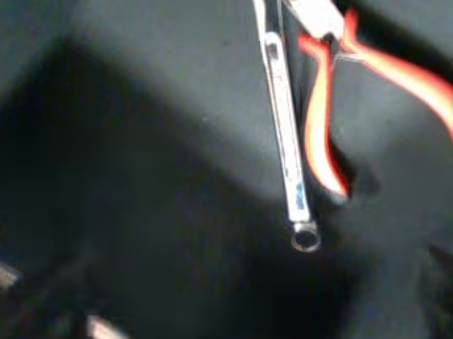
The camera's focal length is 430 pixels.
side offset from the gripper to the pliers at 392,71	right: 5.3 cm
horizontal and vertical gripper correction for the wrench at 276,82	right: 0.8 cm; up: 0.5 cm
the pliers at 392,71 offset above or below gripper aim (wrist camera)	up: 1.4 cm
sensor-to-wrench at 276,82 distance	18.4 cm
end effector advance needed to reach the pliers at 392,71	8.7 cm
